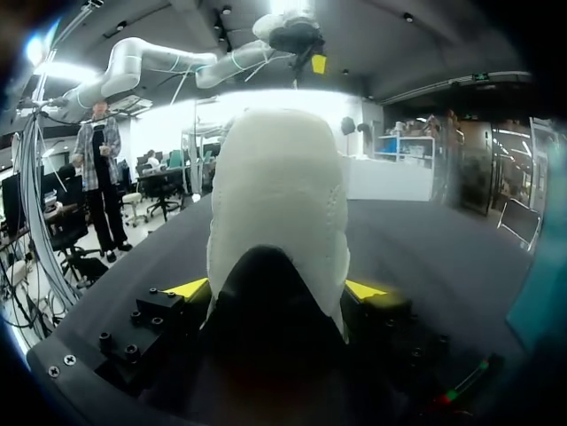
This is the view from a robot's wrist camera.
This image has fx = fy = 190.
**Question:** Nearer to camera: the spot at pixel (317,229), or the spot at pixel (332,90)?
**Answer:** The spot at pixel (317,229)

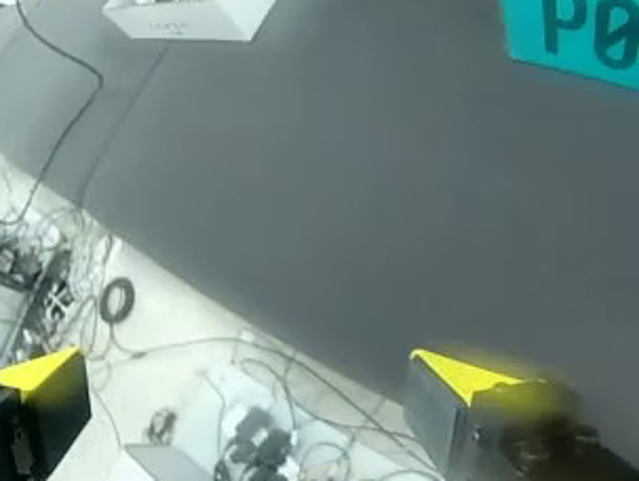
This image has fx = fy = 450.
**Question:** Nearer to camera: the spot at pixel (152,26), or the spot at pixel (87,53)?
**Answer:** The spot at pixel (152,26)

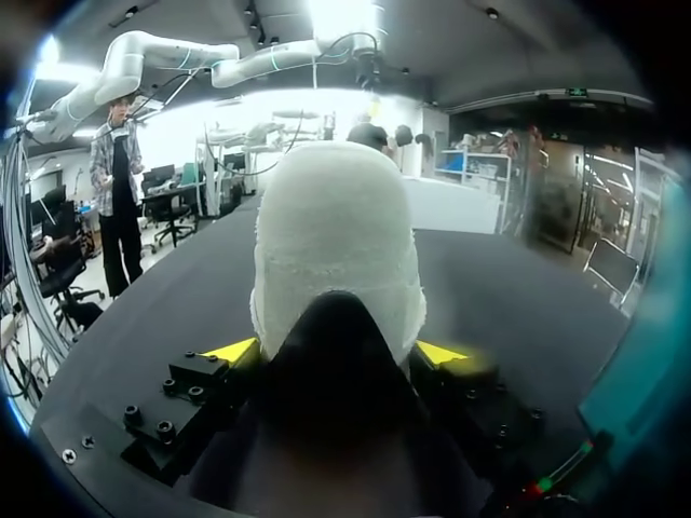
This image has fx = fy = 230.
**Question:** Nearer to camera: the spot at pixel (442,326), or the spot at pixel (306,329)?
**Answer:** The spot at pixel (306,329)

